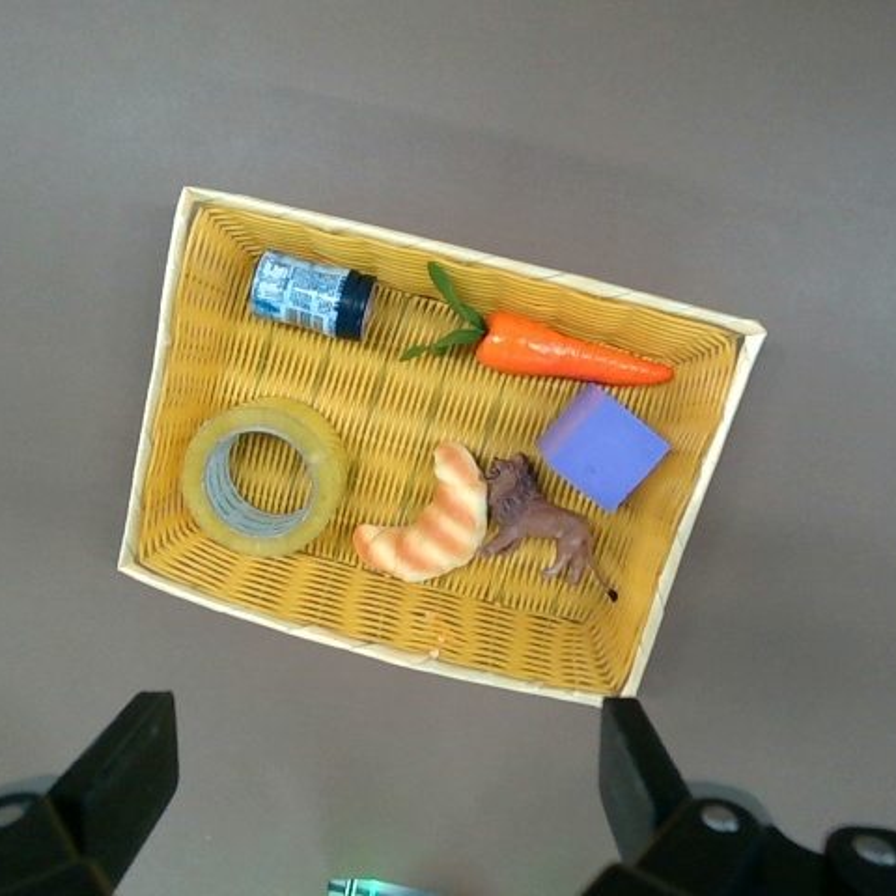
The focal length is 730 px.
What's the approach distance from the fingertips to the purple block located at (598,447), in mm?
323 mm.

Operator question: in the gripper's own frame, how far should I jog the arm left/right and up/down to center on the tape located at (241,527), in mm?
Left 133 mm; down 38 mm.

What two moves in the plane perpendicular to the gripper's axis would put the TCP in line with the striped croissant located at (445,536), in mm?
Right 16 mm; down 46 mm.

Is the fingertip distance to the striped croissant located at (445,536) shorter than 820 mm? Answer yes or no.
Yes.

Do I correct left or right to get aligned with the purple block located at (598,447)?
Right.

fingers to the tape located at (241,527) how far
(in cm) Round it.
39 cm.

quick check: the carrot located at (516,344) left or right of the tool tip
Right.

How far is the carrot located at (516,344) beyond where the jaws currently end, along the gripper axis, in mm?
349 mm.

